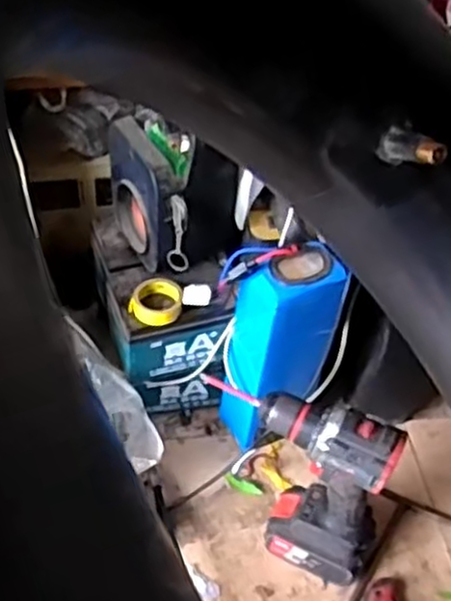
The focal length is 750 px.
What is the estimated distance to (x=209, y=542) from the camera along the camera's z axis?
88.0cm

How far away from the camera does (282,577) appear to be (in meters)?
0.86

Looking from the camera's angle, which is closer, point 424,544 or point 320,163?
point 320,163

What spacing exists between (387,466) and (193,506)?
295mm

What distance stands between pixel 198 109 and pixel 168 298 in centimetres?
56.7

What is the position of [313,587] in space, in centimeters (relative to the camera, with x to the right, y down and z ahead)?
(10.6, 33.4, 84.8)

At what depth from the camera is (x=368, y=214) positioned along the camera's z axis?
0.37 meters

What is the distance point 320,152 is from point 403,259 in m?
0.07

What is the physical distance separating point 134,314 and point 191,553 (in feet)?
0.96

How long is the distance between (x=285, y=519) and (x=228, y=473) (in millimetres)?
127

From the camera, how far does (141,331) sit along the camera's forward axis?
85.2 cm

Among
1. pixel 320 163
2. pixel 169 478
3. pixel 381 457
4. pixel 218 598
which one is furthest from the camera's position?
pixel 169 478

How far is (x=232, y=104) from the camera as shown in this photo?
1.049ft

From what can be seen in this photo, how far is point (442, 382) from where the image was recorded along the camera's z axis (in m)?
0.41

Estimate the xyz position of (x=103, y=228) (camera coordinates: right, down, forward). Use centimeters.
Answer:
(-15.5, -8.7, 96.9)

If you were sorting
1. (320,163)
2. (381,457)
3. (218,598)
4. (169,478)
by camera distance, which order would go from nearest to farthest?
(320,163), (381,457), (218,598), (169,478)

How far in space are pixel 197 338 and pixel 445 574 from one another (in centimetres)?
40.4

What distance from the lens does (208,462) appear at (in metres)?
0.96

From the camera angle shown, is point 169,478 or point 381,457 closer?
point 381,457

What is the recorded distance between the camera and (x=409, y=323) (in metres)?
0.40

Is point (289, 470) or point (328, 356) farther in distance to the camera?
point (289, 470)

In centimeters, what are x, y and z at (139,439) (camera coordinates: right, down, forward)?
(-10.5, 17.1, 90.8)

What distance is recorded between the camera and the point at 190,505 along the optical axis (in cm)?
91.1
